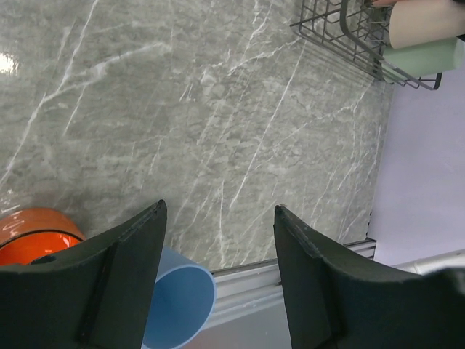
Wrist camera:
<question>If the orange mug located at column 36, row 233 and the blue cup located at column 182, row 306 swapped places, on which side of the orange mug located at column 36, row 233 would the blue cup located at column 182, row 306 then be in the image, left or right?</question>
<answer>left</answer>
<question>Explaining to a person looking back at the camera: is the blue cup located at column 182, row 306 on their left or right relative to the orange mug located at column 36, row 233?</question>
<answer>left</answer>
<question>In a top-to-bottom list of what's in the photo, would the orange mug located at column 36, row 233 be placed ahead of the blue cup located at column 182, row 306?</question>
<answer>yes</answer>
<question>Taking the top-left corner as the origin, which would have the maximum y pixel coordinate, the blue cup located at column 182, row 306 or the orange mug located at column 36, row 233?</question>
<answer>the blue cup</answer>
